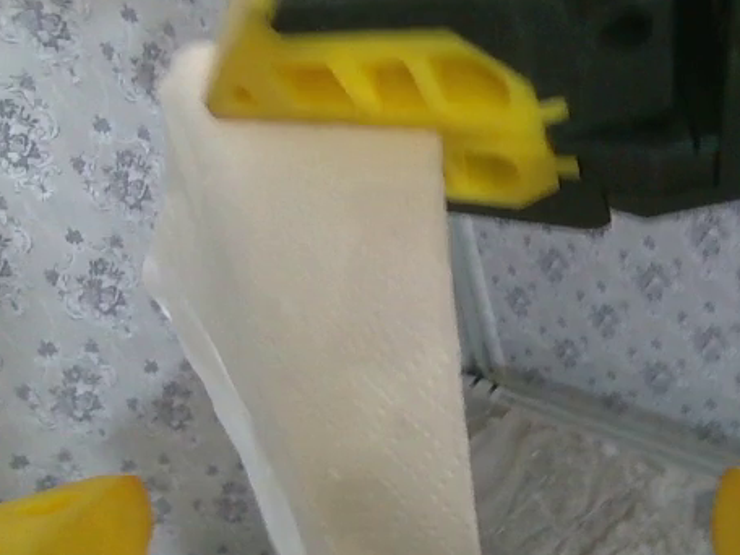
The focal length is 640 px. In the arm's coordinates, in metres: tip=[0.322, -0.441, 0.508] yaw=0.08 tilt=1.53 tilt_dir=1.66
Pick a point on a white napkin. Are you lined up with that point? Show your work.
White napkin: at (362, 414)
Going straight down, the gripper lands at: (427, 508)
Gap right in the picture ≈ -0.004 m
Gap up in the picture ≈ -0.001 m
Picture right, in the arm's axes = (cos(yaw), sin(yaw)) = (cos(0.08), sin(0.08)) = (0.997, 0.080)
Picture up, in the arm's axes = (-sin(yaw), cos(yaw)) = (-0.080, 0.997)
Move = gap right × picture right + gap up × picture up = -0.004 × (0.997, 0.080) + (-0.001) × (-0.080, 0.997) = (-0.004, -0.001) m
Goal = tip + move = (0.322, -0.441) + (-0.004, -0.001) = (0.318, -0.442) m
Distance to move = √((-0.004)² + (-0.001)²) = 0.004 m
Lined up (within 0.02 m)? 0.004 < 0.02, so yes
